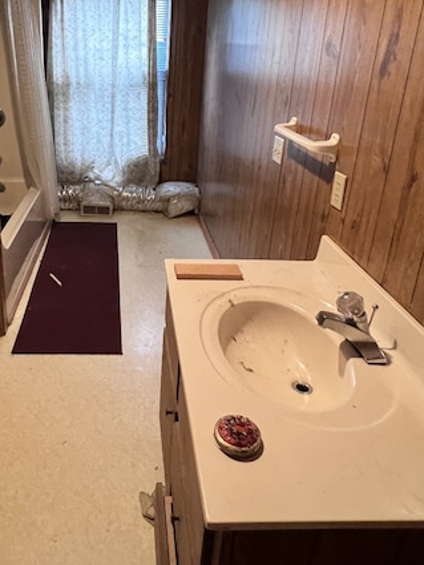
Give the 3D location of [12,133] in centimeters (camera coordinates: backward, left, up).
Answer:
(-305, 152, 114)

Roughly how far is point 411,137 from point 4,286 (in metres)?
1.91

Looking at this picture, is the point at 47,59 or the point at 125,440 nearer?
the point at 125,440

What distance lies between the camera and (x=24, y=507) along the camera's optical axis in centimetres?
150

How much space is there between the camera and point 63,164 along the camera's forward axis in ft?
12.3

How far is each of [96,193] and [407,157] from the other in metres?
3.02

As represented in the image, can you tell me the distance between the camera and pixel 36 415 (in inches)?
71.6

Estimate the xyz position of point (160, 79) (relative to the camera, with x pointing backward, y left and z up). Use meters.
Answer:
(-3.63, 0.46, 1.79)

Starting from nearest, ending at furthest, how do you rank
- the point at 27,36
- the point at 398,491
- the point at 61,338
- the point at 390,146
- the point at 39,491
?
the point at 398,491 → the point at 390,146 → the point at 39,491 → the point at 61,338 → the point at 27,36

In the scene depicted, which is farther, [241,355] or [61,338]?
[61,338]

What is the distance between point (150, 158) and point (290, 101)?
228cm

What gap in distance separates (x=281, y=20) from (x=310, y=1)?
0.30 m

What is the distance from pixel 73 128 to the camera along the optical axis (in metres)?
3.63

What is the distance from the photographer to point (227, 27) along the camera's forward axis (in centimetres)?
275

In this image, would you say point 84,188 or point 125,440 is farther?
point 84,188

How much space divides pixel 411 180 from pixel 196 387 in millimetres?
690

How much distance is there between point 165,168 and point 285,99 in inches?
91.9

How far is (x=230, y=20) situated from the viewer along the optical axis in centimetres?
268

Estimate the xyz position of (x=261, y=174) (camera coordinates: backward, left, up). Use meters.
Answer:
(-2.18, -0.22, 0.54)

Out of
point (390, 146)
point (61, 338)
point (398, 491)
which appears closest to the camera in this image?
point (398, 491)

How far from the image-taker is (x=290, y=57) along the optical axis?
175cm

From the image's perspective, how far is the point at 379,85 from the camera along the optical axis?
3.94 ft

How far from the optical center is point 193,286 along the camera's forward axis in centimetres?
127
